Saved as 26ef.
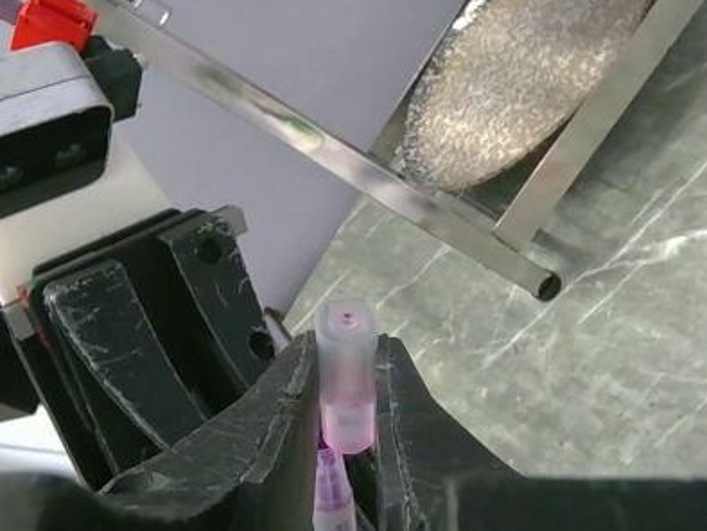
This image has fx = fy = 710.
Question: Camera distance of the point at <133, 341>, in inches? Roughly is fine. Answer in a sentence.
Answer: It's roughly 8in from the lens.

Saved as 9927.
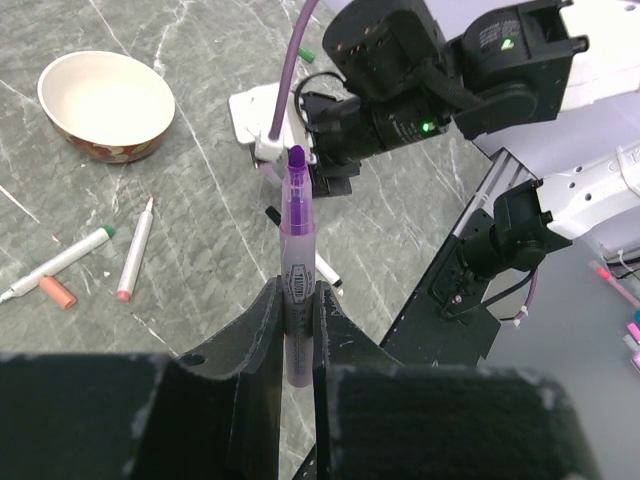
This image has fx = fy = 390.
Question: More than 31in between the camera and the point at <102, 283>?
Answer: No.

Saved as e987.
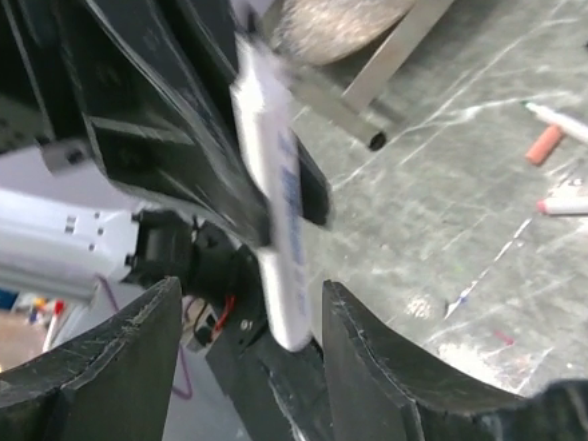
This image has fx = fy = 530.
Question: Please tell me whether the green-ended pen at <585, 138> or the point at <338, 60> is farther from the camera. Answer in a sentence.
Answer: The more distant is the point at <338, 60>.

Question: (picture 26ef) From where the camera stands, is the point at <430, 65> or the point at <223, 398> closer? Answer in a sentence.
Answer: Pretty sure it's the point at <223, 398>.

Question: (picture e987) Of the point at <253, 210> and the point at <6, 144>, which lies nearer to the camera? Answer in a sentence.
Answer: The nearer one is the point at <253, 210>.

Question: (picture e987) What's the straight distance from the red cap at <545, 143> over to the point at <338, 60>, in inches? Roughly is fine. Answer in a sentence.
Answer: My estimate is 9in.

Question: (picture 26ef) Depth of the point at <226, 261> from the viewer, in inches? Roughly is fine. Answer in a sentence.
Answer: It's about 9in away.

